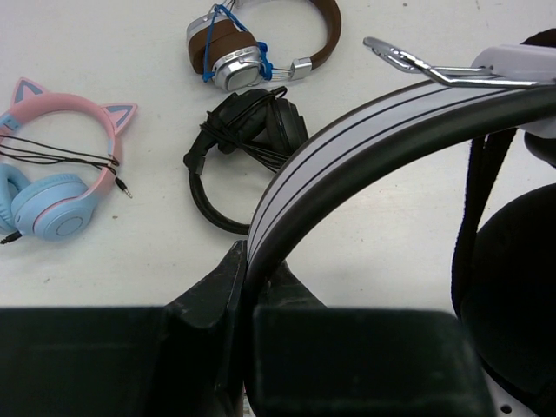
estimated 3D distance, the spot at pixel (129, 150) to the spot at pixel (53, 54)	19.2 cm
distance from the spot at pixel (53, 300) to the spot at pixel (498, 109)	51.9 cm
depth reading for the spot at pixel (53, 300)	44.3 cm
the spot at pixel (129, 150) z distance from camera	47.5 cm
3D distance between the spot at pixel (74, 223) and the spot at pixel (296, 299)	41.6 cm
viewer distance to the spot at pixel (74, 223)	41.8 cm
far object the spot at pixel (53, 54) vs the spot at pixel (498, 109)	The spot at pixel (53, 54)
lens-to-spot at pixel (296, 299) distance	8.5 cm
